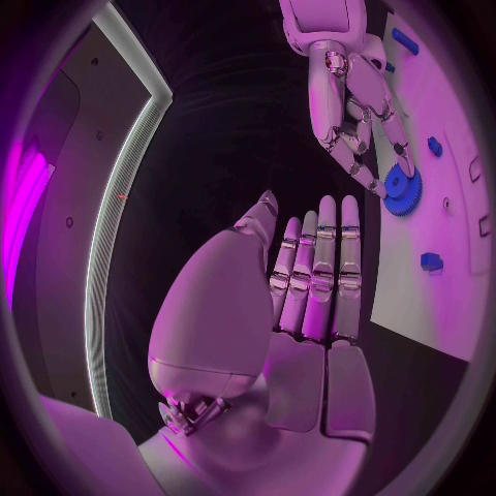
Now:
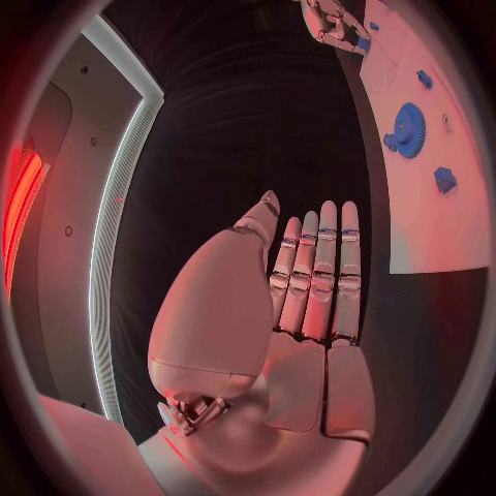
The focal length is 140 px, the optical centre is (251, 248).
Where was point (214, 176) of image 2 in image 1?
[216, 187]
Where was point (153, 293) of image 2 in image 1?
[150, 294]
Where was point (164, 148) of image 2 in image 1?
[169, 150]
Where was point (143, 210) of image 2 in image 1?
[144, 210]
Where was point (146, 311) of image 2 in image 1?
[141, 310]
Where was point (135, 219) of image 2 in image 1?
[136, 218]
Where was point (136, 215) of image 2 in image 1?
[138, 214]
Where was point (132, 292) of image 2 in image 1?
[129, 290]
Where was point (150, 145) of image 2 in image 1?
[155, 144]
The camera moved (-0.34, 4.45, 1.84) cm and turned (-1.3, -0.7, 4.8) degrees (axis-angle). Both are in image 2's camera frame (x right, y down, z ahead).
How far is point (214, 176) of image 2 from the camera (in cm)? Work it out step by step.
Same point in image 1: (216, 187)
Lens distortion: too large to triangulate
Estimated depth: about 69.5 cm
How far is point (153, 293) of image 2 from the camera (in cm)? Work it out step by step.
Same point in image 1: (150, 294)
Lens distortion: too large to triangulate
Estimated depth: about 73.9 cm
